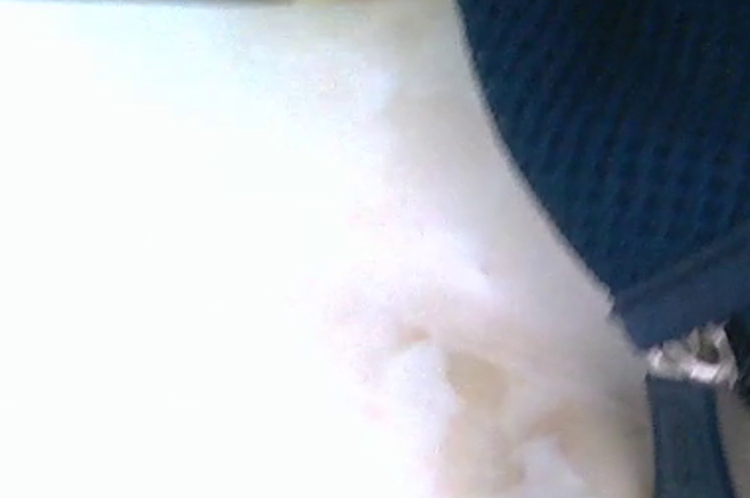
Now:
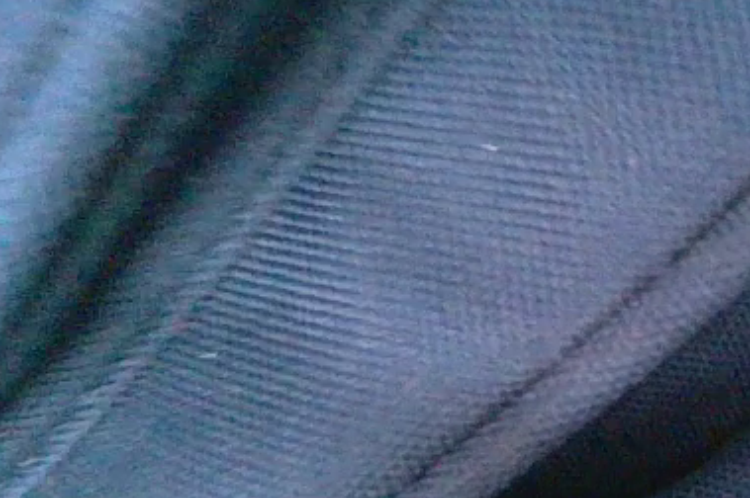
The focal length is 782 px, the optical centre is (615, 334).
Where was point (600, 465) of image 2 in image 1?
out of view
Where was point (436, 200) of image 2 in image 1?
out of view
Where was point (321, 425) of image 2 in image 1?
out of view
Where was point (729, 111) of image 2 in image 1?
out of view
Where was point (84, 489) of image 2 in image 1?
out of view
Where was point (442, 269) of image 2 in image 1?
out of view
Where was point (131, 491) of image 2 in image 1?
out of view
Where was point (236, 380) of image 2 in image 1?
out of view
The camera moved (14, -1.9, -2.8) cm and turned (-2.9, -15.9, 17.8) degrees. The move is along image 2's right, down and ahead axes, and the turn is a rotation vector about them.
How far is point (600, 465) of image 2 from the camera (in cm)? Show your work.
In image 1: out of view, so can't triangulate
Depth by eye ≈ 7.8 cm
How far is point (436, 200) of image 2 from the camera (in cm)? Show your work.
In image 1: out of view, so can't triangulate
Depth by eye ≈ 6.6 cm
